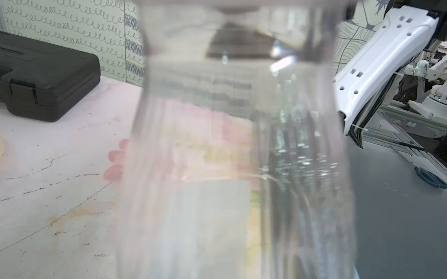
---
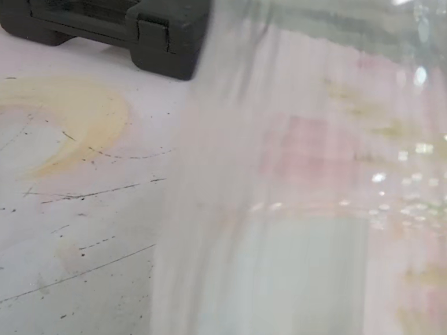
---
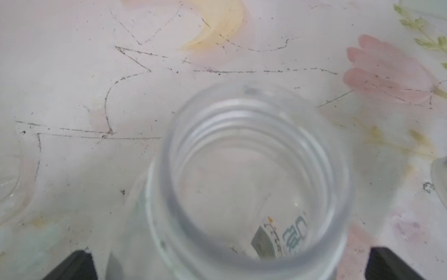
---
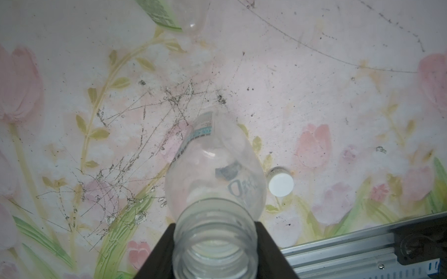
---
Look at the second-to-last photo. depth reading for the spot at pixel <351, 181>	23.2 cm
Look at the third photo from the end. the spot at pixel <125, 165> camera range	36.7 cm
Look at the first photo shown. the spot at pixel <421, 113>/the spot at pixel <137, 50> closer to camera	the spot at pixel <137, 50>
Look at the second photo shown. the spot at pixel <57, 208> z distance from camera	33.6 cm
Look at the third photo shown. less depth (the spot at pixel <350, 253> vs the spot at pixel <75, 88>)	the spot at pixel <350, 253>
